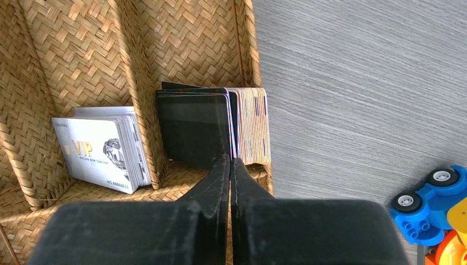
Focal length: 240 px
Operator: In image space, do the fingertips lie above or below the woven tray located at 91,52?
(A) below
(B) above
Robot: A
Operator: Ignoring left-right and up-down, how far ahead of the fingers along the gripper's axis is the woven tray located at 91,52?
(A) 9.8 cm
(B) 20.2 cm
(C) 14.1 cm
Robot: A
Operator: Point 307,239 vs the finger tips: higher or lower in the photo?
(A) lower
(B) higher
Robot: A
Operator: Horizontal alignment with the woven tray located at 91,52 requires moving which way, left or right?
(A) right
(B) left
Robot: B
